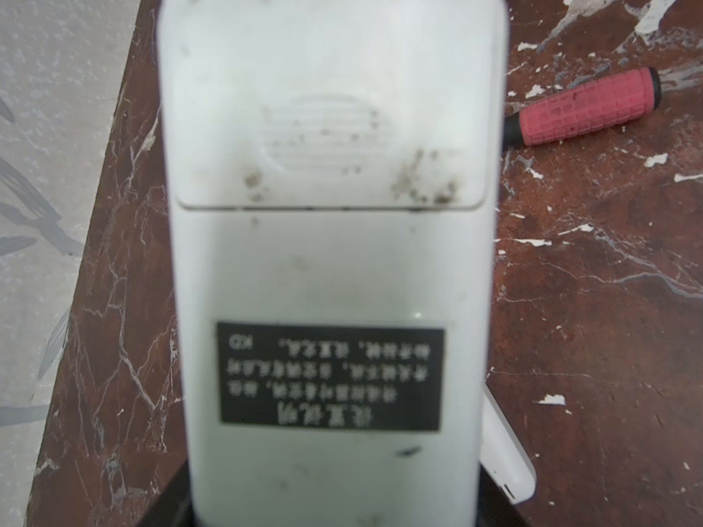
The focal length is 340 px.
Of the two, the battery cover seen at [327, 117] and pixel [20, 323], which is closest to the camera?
the battery cover seen at [327, 117]
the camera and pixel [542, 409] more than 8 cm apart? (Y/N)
Y
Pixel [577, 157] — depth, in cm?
18.4 cm
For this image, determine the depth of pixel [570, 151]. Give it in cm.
18.5 cm
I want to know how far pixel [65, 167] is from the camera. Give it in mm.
440 mm
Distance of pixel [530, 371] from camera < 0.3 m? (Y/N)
Y
